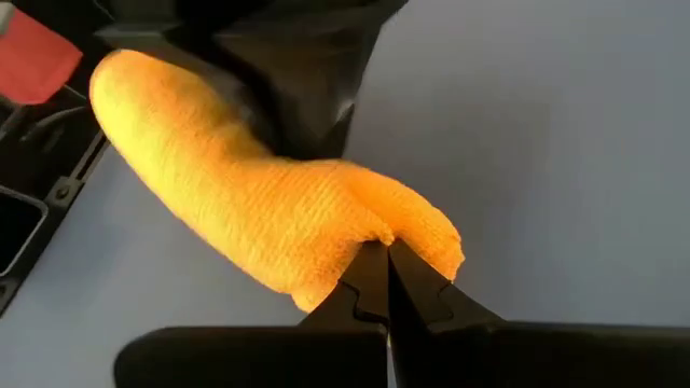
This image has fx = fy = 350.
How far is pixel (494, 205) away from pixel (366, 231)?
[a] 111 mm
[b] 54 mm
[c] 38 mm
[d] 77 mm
c
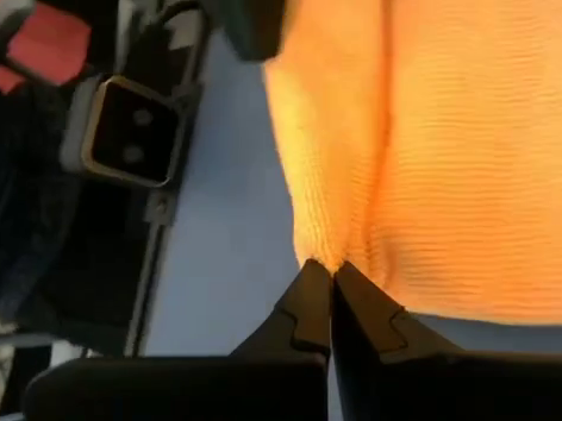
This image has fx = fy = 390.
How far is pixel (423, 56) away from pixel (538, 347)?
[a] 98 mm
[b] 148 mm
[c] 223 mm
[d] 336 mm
a
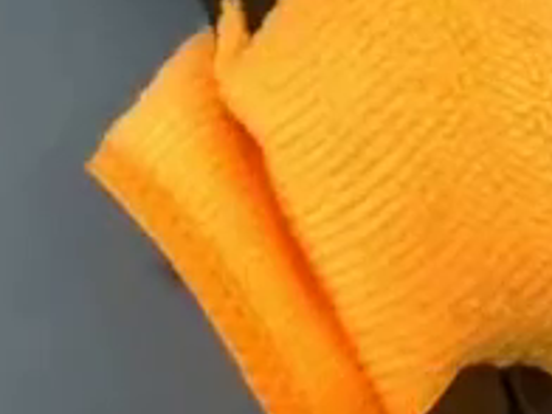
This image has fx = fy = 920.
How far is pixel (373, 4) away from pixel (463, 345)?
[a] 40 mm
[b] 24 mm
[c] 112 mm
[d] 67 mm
a
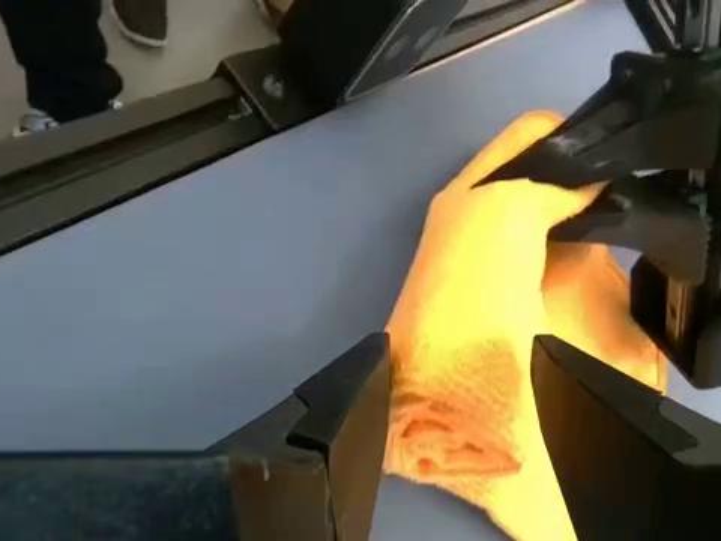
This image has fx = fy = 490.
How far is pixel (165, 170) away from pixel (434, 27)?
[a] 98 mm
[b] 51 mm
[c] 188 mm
a
